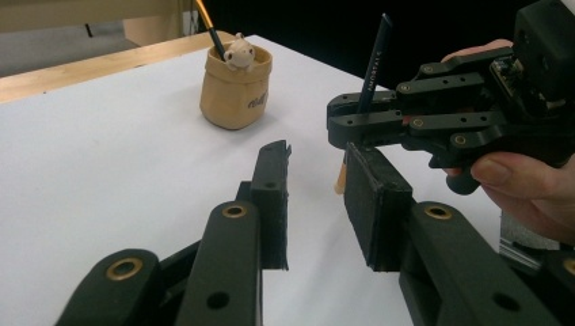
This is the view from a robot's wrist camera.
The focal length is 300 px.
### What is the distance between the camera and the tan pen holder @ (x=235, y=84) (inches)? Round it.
12 in

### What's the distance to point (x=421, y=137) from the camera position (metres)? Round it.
0.16 m

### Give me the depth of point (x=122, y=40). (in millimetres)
2102 mm

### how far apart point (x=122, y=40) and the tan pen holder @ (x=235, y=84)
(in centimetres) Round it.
226 cm

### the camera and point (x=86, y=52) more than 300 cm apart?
Nope

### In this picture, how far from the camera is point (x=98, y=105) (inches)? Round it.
13 in

